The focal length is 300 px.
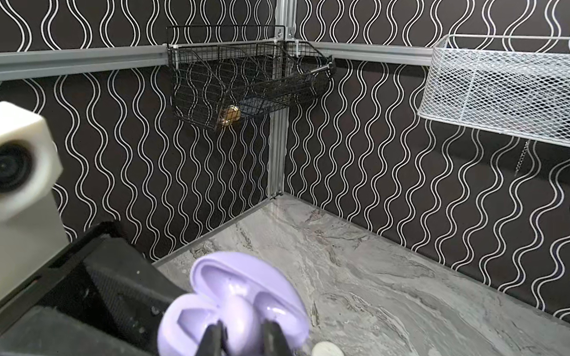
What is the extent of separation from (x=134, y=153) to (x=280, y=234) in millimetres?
379

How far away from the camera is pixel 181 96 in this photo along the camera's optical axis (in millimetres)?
596

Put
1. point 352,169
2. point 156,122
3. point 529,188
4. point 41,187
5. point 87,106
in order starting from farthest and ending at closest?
point 352,169, point 529,188, point 156,122, point 87,106, point 41,187

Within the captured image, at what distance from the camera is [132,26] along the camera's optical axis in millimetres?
474

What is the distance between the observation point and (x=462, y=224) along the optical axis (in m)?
0.698

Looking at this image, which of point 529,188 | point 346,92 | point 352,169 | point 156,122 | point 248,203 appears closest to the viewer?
point 156,122

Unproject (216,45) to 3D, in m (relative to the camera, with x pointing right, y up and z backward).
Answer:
(-0.141, 0.250, -0.586)

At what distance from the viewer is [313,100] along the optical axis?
0.821m

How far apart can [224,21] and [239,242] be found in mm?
463

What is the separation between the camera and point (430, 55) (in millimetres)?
603

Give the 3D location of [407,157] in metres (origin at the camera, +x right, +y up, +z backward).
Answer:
(0.268, 0.044, -0.727)

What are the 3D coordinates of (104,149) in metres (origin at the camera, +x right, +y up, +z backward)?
(-0.325, 0.048, -0.498)

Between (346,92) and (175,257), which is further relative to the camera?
(346,92)

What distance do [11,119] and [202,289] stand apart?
0.089m

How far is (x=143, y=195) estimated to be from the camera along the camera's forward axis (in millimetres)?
592

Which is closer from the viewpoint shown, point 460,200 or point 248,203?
point 460,200

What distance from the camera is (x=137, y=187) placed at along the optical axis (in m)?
0.574

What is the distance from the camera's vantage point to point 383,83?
2.327 ft

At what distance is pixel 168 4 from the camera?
513mm

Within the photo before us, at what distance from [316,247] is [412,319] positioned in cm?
22.3

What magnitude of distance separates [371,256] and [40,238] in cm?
66.3

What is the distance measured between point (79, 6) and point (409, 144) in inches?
26.59
